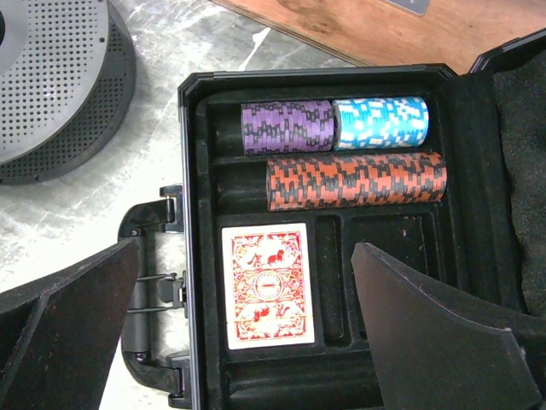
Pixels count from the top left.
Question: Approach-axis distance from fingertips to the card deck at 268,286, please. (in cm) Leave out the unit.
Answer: 5.1

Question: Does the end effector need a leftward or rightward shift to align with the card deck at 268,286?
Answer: right

